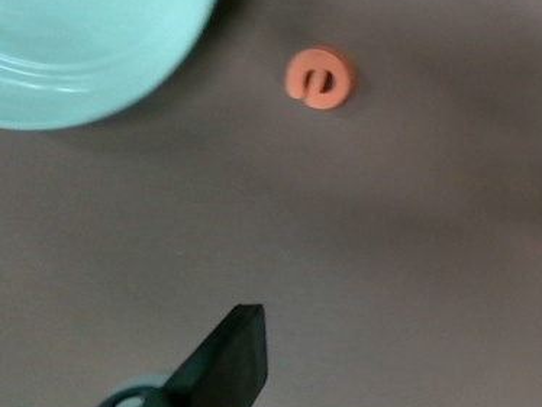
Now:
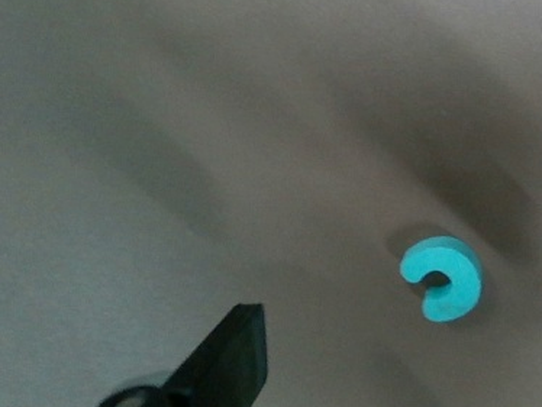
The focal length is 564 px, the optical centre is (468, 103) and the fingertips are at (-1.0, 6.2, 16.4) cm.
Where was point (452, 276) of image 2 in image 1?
out of view
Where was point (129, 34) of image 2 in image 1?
[372, 147]
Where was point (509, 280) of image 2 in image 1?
out of view
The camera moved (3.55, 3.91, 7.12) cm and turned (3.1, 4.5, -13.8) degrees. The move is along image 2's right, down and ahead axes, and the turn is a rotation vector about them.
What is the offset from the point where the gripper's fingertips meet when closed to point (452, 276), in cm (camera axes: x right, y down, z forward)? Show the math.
Match in image 1: out of view, so can't triangulate
Depth ~ 16.7 cm
Right of the camera = (x - centre x) * depth / focal length = (452 - 468) * 16.7 / 564 = -0.5 cm
Down from the camera = (y - centre y) * depth / focal length = (276 - 103) * 16.7 / 564 = 5.1 cm
Offset = (right, down, depth) - fingertips = (-0.5, 5.1, 16.7) - (-1.0, 6.2, 16.4) = (0.5, -1.1, 0.3) cm
Is that point where the fingertips would close? maybe
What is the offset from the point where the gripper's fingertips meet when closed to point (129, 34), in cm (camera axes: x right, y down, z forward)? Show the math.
Match in image 1: (372, 147)
Lens distortion: small
With the camera's turn undone = (372, 147) rotated by (-3.1, -4.5, 13.8) degrees = (314, 148)
Shift in x = 314 - 129 = 185 px
Pixels from centre = 314 - 468 = -154 px
Depth = (focal length * move right - pixels from centre * move ahead) / shift = (564 * 3.55 - (-154) * 7.12) / 185 = (2002.2 - (-1096.48)) / 185 = 3098.68 / 185 = 16.7 cm
Right of the camera = (x - centre x) * depth / focal length = (129 - 468) * 16.7 / 564 = -10.0 cm
Down from the camera = (y - centre y) * depth / focal length = (34 - 103) * 16.7 / 564 = -2.0 cm
Offset = (right, down, depth) - fingertips = (-10.0, -2.0, 16.7) - (-1.0, 6.2, 16.4) = (-9.0, -8.2, 0.3) cm
Is that point where the fingertips would close? no
